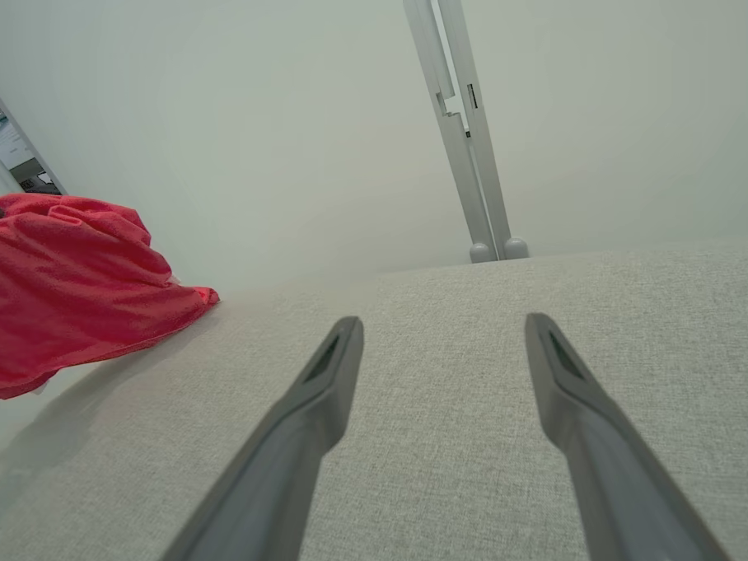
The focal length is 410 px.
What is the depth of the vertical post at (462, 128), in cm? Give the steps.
Physical size ≈ 7.7 cm
Edge pixels: (440, 135), (486, 122)
Size in pixels = √((486 − 440)² + (135 − 122)²) = 48 px
Distance = focal length × physical size / size in pixels = 410 × 7.7 / 48 = 65.8 cm
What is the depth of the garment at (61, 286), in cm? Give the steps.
Physical size ≈ 17.5 cm
Edge pixels: (30, 194), (88, 362)
Size in pixels = √((88 − 30)² + (362 − 194)²) = 178 px
Distance = focal length × physical size / size in pixels = 410 × 17.5 / 178 = 40.3 cm
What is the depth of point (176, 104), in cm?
78.7
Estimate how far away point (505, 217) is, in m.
0.721
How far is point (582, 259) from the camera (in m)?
0.374
